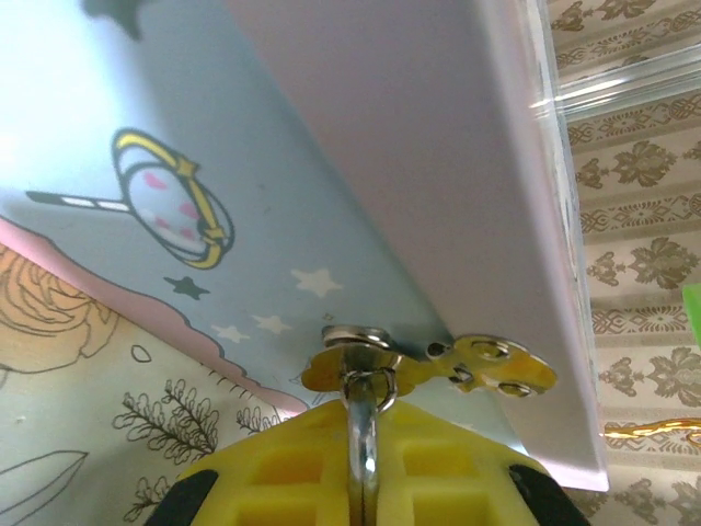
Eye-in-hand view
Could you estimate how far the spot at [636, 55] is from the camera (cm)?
57.0

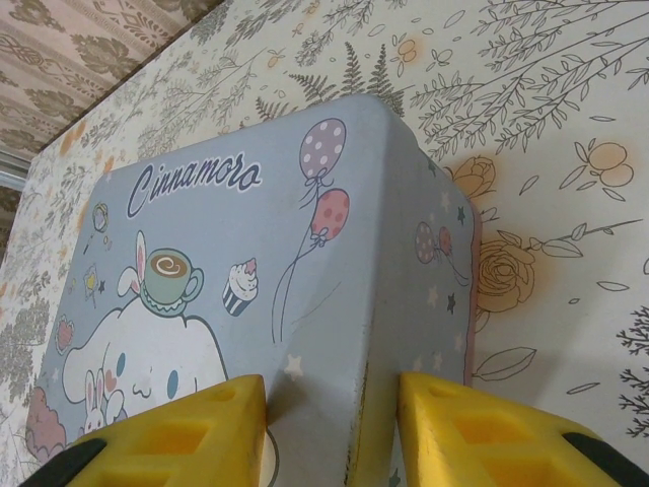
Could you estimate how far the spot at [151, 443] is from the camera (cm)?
6.8

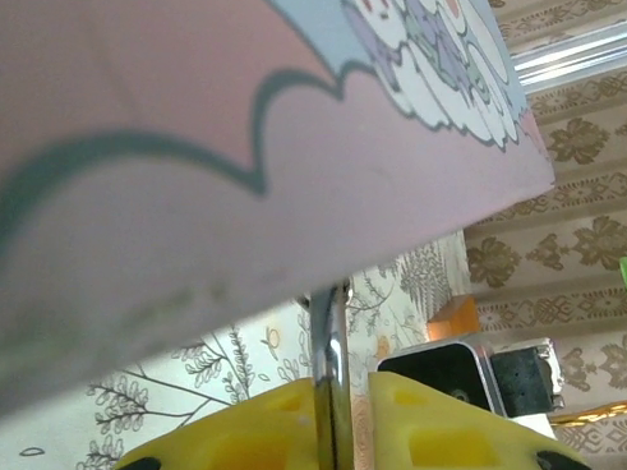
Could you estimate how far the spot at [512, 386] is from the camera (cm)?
17.9

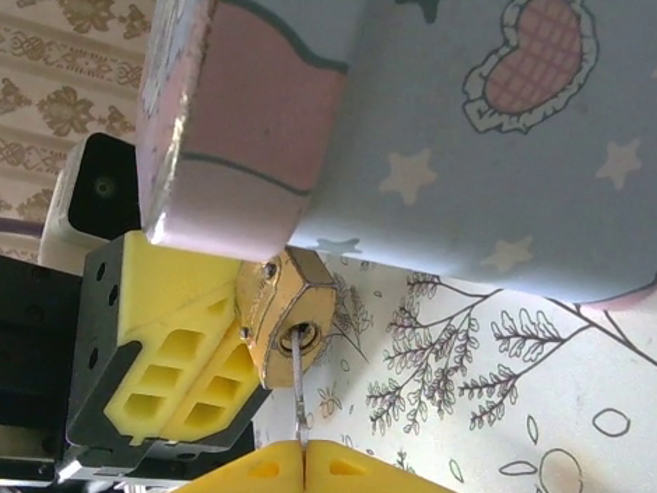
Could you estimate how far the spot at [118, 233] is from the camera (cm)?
20.7

